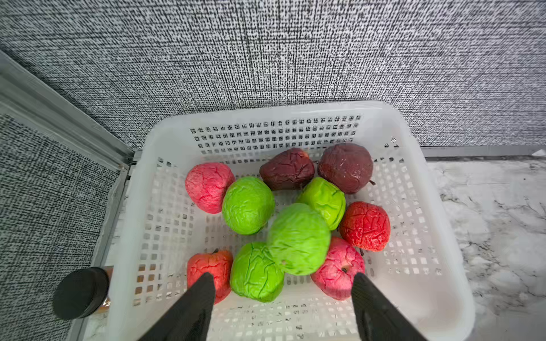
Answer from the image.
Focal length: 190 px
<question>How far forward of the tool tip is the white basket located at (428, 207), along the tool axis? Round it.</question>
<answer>0.12 m.</answer>
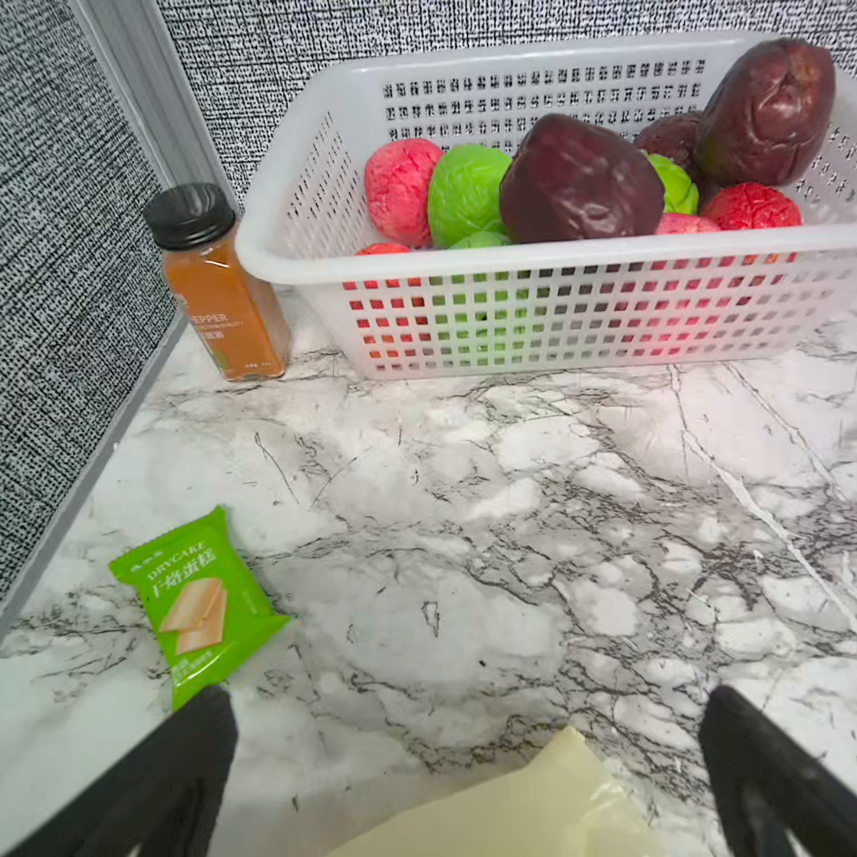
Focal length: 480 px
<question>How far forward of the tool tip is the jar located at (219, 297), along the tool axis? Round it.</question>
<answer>0.21 m.</answer>
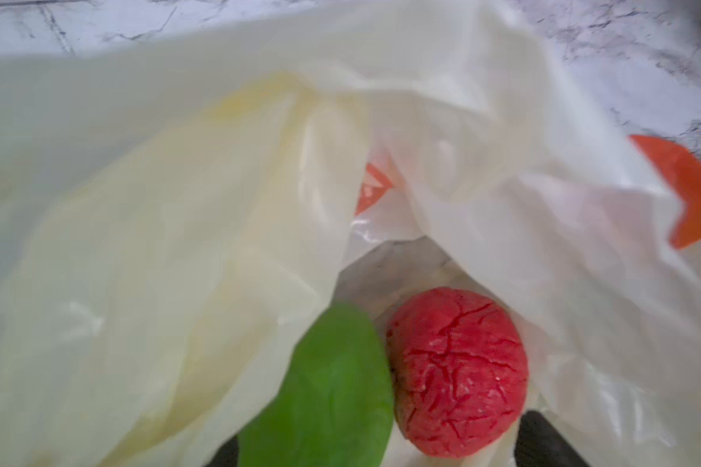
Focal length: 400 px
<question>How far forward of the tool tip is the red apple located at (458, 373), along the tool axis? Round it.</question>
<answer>0.04 m.</answer>
